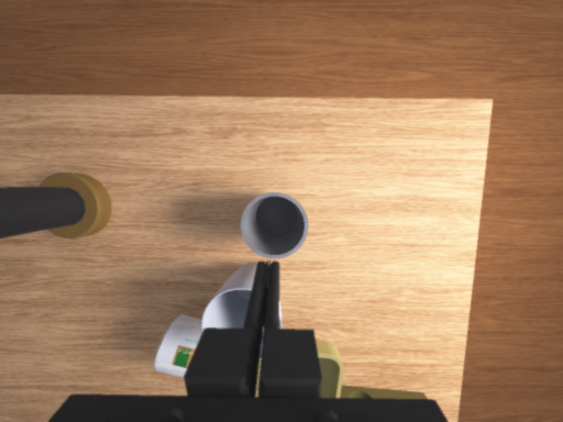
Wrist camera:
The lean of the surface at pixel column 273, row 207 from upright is 90°.
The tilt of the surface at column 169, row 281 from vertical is 90°.
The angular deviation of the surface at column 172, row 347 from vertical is 59°.
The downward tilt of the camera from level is 84°.
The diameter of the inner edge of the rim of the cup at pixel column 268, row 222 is 6 centimetres.
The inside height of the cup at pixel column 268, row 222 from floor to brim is 8 centimetres.
